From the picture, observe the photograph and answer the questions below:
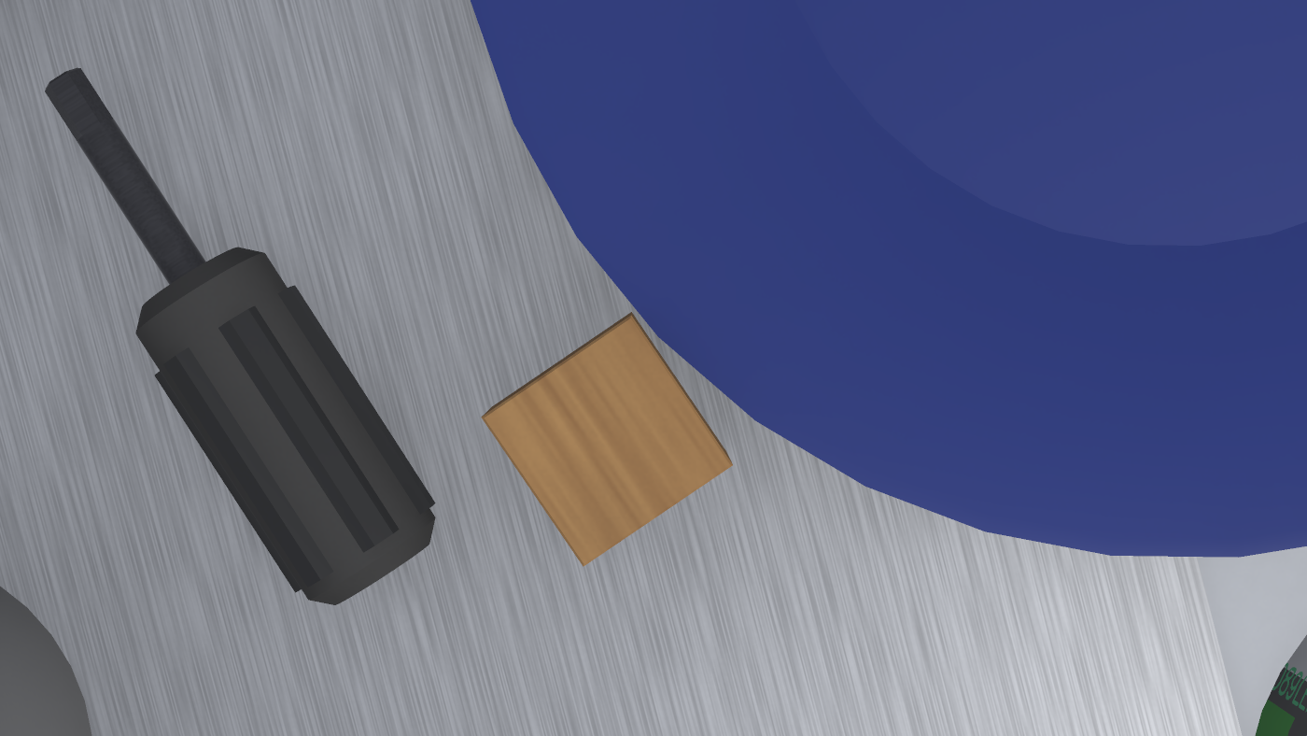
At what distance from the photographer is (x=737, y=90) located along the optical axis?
1.265ft

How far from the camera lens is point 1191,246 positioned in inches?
15.45

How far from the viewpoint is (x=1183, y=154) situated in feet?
1.29

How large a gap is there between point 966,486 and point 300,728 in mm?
118

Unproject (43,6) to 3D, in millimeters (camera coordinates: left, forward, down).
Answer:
(100, 394, -60)

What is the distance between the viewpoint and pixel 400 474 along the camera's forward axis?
0.38 m

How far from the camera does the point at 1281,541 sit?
382 millimetres

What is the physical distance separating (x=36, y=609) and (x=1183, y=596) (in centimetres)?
19.1

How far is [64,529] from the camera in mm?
397

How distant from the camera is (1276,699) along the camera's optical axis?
0.39 meters

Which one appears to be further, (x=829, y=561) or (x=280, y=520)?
(x=829, y=561)

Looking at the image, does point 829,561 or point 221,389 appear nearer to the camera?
point 221,389

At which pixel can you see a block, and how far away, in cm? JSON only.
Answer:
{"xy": [607, 439], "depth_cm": 36.9}

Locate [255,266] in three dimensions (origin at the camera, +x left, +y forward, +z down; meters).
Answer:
(0.063, 0.377, -0.016)

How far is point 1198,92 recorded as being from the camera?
1.284 feet

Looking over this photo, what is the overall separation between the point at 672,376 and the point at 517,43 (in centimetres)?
5.9

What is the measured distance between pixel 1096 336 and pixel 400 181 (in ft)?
0.38
